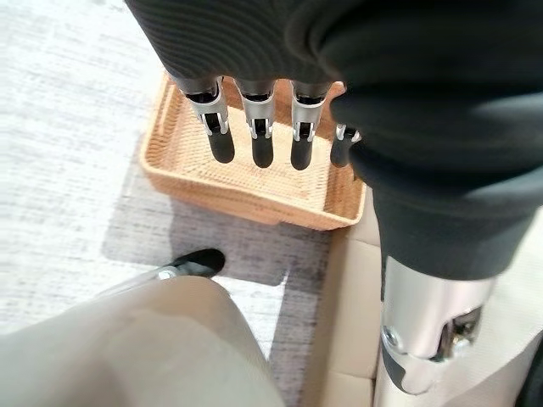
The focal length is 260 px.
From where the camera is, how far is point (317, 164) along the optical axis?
0.58 meters

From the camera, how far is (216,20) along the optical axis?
6.3 cm

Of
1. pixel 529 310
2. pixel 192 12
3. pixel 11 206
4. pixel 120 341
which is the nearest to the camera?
pixel 192 12

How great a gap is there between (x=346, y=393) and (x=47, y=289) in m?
0.57

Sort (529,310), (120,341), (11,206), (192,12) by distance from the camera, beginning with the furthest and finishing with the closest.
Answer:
1. (11,206)
2. (529,310)
3. (120,341)
4. (192,12)

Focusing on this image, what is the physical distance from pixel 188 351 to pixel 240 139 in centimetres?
47.7

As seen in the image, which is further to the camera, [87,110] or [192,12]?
[87,110]

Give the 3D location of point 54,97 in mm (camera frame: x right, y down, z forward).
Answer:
(-474, -261, 563)

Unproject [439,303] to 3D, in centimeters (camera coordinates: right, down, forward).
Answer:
(3.7, 1.9, 6.1)

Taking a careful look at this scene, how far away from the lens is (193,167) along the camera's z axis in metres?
0.51

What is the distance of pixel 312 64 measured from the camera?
0.07 metres

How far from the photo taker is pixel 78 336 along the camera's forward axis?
0.13m

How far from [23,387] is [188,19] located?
138 millimetres

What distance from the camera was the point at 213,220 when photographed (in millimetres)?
612

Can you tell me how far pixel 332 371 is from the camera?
424 millimetres

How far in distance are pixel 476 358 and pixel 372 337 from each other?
0.14 m

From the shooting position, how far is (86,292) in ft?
1.71

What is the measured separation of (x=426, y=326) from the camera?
0.07 m

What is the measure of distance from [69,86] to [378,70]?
0.75m

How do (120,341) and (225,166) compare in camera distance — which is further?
(225,166)

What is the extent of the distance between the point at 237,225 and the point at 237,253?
0.210ft

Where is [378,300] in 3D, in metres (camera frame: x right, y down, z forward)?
(0.168, 0.135, 0.439)

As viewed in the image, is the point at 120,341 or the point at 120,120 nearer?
the point at 120,341
